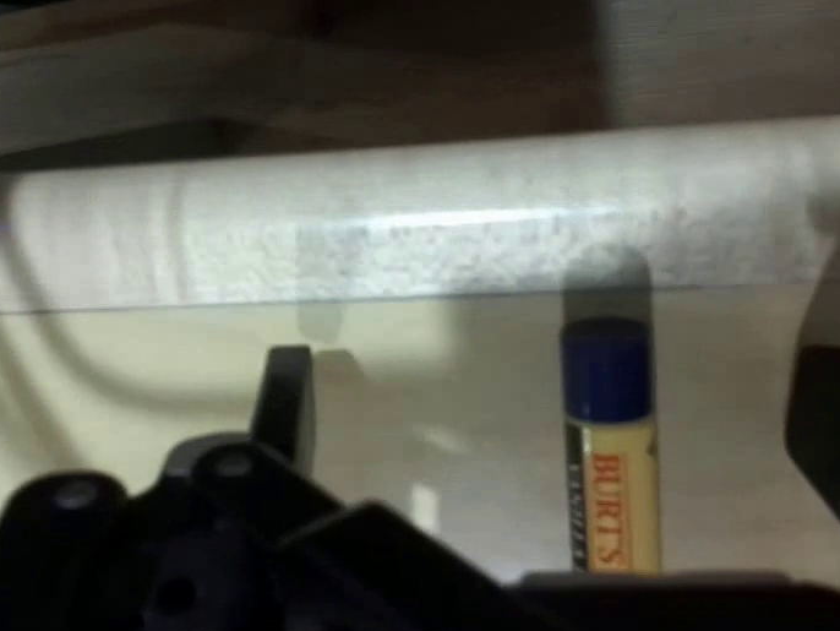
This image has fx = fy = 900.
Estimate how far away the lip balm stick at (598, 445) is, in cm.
15.8
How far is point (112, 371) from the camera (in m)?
0.19
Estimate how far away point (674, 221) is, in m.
0.16
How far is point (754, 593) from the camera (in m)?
0.10
